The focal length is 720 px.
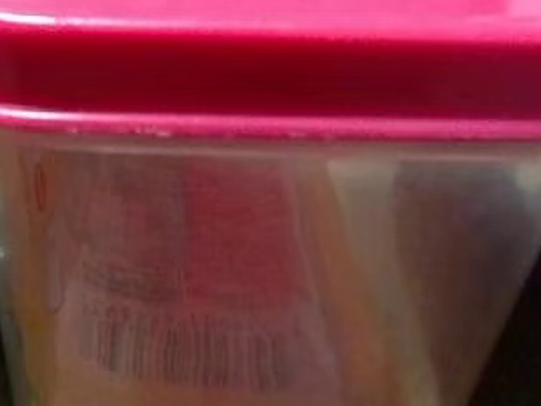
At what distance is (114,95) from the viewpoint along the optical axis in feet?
0.17

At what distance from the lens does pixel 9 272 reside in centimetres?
6.3

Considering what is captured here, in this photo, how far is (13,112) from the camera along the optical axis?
5.2 cm

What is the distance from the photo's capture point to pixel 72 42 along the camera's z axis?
0.05 metres

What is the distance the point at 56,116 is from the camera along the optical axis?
53 millimetres

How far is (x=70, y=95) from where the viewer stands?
0.172 ft

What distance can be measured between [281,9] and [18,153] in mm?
25

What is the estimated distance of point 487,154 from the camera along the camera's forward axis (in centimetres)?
5.9

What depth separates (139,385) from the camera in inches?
2.99

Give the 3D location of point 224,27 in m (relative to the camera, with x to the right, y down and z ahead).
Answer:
(-0.003, -0.013, 0.052)

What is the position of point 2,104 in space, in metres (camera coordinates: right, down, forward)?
(-0.021, -0.008, 0.052)

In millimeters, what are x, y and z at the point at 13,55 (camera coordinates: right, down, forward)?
(-19, -11, 50)

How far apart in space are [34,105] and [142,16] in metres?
0.01

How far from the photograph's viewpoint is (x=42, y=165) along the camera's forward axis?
2.26 inches
